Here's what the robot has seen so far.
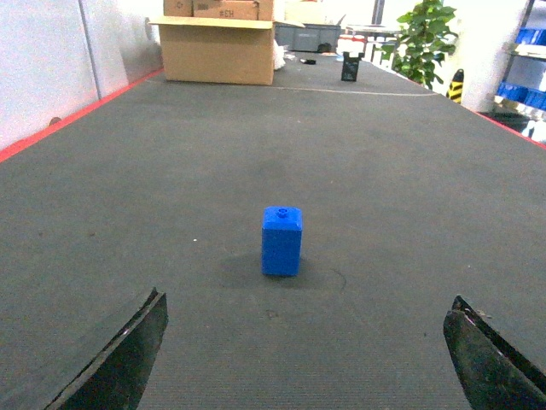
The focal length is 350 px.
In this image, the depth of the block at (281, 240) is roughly 39 centimetres.
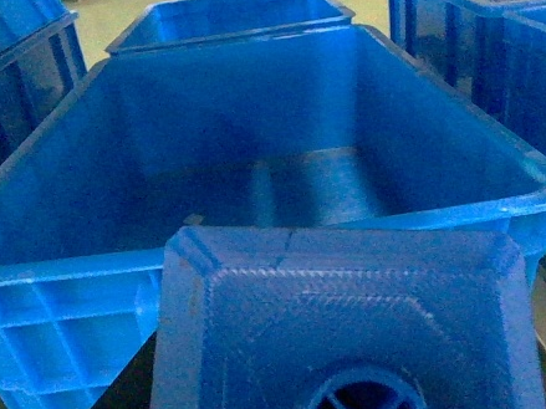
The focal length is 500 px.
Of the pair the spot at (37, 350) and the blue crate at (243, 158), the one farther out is the blue crate at (243, 158).
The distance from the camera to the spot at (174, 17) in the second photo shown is 99 centimetres.
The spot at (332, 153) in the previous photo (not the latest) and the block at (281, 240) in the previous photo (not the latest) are 46 centimetres apart.
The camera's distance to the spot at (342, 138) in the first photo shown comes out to 90 centimetres.
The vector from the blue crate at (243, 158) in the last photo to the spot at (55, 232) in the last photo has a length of 31 centimetres.
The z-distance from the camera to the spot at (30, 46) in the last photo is 75 centimetres.
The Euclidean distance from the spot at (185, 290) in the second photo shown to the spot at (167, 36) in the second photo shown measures 102 centimetres.
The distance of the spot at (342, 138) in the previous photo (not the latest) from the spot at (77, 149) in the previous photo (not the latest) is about 62 centimetres.
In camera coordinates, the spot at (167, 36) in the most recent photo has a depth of 100 centimetres.
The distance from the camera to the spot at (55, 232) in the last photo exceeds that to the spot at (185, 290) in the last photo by 32 centimetres.
